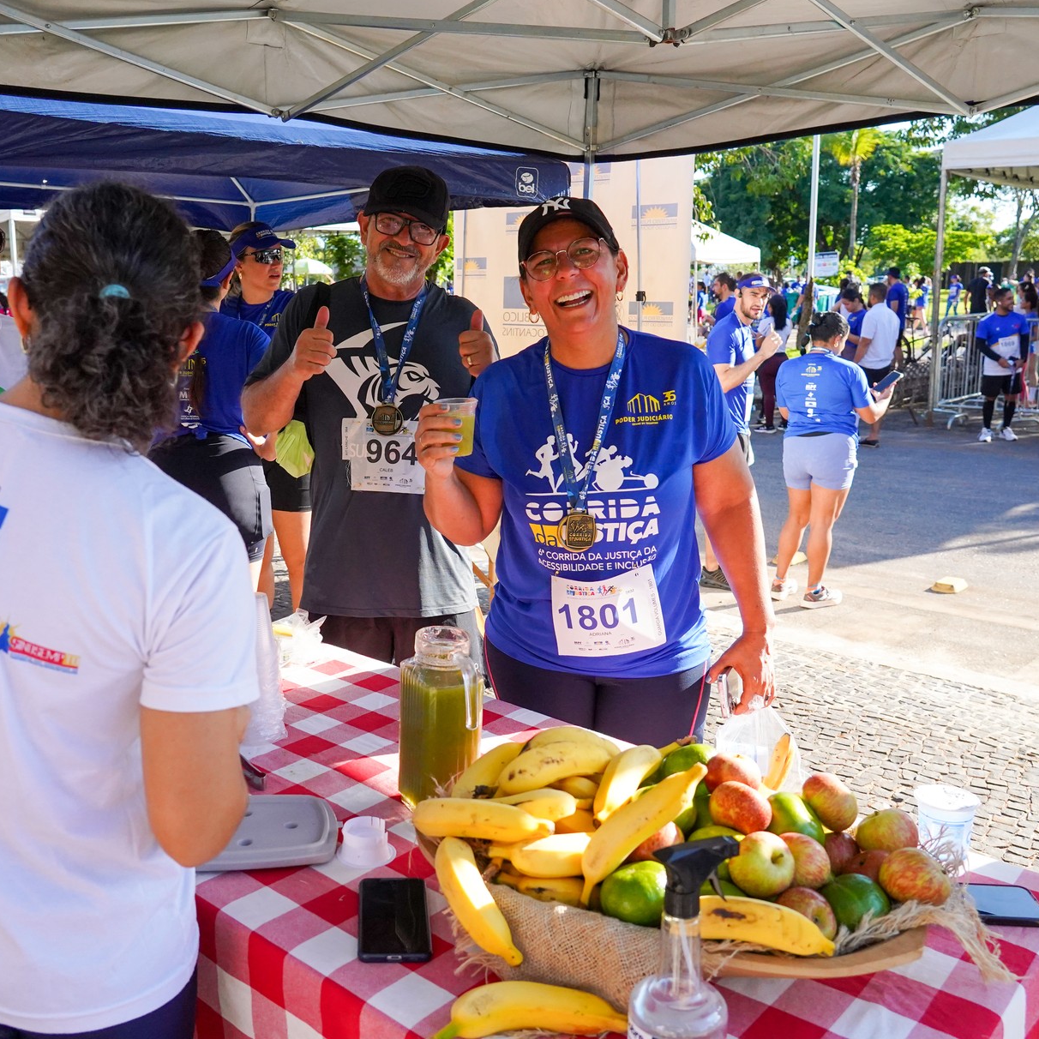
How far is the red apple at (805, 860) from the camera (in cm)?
124.6
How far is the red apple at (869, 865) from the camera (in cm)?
129.1
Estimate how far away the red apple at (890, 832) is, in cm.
133.1
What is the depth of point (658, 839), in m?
1.313
